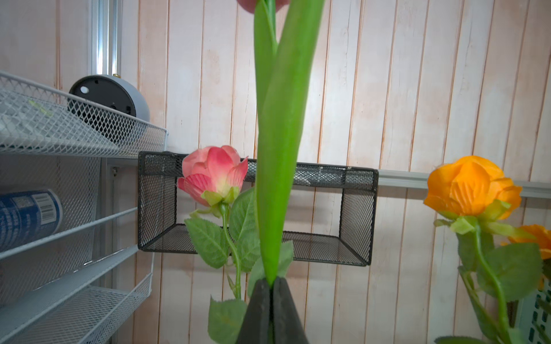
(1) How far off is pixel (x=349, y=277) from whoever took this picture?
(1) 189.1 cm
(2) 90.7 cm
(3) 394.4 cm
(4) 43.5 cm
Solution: 4
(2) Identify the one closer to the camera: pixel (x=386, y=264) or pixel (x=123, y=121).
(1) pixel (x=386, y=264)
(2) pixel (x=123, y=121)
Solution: 2
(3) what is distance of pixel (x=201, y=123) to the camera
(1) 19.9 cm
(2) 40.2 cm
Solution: 2
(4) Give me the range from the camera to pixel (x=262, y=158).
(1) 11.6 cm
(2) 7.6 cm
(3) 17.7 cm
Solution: 2
